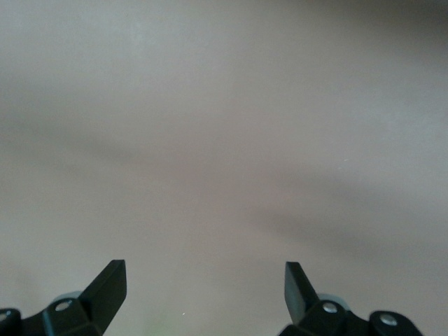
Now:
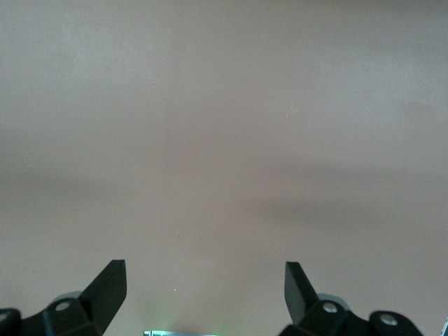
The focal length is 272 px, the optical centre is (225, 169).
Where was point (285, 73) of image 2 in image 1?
[347, 123]
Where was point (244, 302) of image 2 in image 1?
out of view
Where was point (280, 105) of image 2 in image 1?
[334, 155]
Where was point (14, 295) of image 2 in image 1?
[27, 282]
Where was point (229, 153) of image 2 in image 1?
[270, 193]
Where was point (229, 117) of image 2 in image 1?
[278, 157]
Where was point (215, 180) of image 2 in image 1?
[249, 216]
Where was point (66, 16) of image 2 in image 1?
[138, 26]
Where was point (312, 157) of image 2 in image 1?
[355, 215]
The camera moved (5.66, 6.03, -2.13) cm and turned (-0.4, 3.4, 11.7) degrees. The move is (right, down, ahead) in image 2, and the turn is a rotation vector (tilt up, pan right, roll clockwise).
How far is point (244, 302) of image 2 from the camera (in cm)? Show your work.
Same point in image 1: out of view, so can't triangulate
Estimated depth ≈ 66.0 cm
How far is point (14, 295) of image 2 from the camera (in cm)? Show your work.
Same point in image 1: (27, 282)
Lens distortion: small
With the camera's turn undone = (27, 282) rotated by (0.4, -3.4, -11.7) degrees = (31, 326)
Shift in y = 326 - 295 = 31 px
Pixels from centre = 326 - 169 = 157 px
Depth = (focal length · move down - pixels from centre · move ahead) / shift = (272 · 6.03 - 157 · (-2.13)) / 31 = (1640.16 - (-334.41)) / 31 = 1974.57 / 31 = 63.7 cm
